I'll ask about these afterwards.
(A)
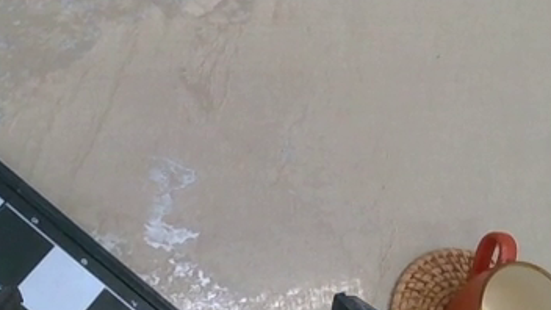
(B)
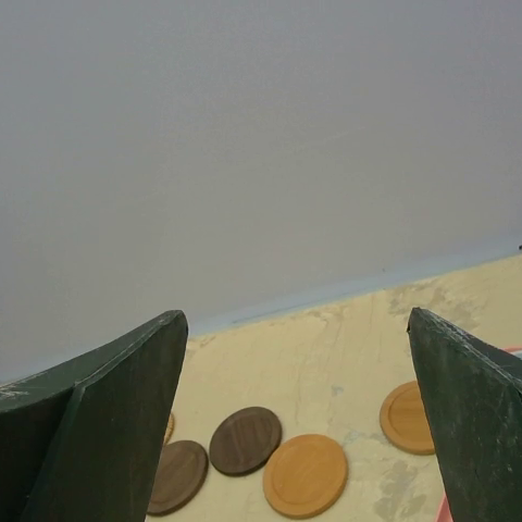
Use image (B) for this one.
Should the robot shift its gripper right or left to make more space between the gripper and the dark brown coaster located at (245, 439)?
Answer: Right.
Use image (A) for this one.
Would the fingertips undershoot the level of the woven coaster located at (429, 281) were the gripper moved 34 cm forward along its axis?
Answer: Nope.
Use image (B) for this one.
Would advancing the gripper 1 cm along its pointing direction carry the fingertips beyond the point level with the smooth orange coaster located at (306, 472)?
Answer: Nope.
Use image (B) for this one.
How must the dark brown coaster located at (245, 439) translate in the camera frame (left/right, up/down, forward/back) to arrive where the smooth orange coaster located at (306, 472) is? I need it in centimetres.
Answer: Right 7.0 cm, down 1.0 cm, back 5.9 cm.
